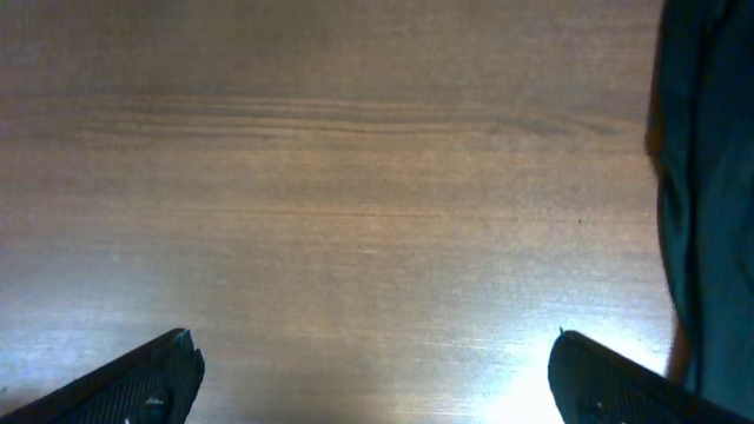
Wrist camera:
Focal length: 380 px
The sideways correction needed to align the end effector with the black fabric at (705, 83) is 10.1 in to the right.
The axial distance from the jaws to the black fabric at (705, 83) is 9.5 in.
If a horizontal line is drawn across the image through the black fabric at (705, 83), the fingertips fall below it.
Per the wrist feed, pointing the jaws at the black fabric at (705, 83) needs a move up.
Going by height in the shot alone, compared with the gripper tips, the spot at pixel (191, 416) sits lower.
